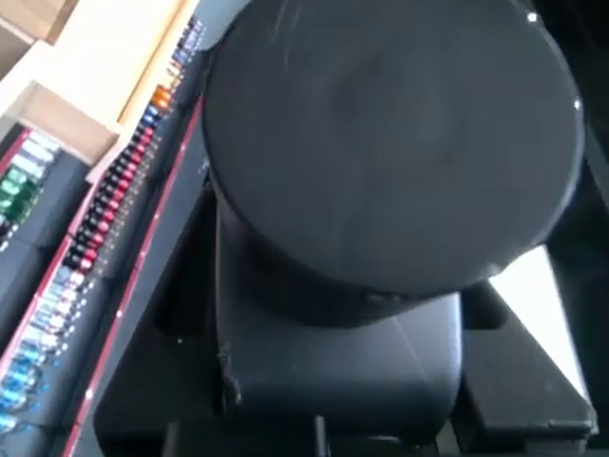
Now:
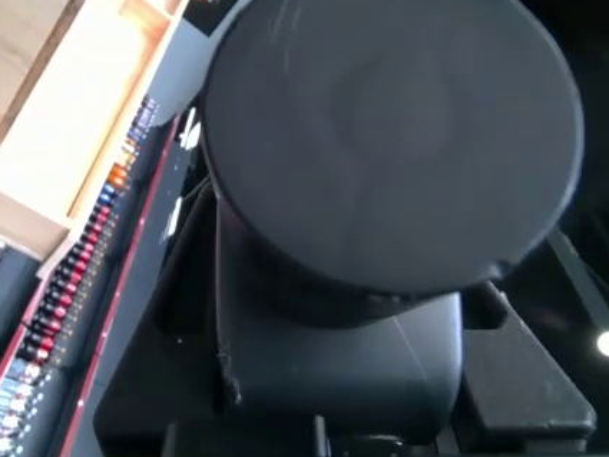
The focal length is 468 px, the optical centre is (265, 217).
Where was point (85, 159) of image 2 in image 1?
[135, 68]
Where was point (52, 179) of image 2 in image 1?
[102, 86]
